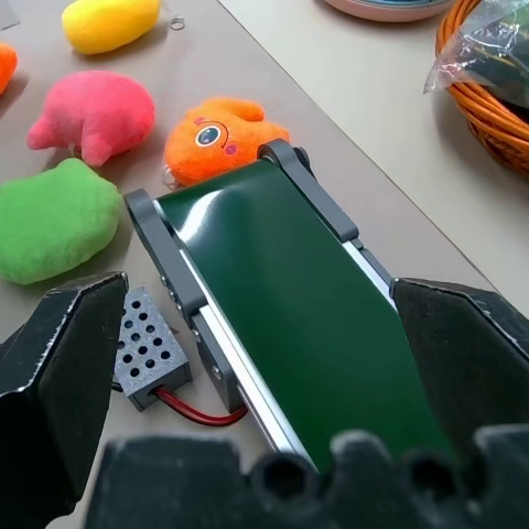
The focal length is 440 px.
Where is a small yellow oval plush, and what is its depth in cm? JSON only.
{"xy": [109, 23], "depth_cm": 42.7}
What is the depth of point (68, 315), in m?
0.07
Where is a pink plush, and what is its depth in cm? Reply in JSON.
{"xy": [94, 114], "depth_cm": 32.9}
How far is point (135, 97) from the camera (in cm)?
34.8
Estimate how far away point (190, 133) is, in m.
0.33
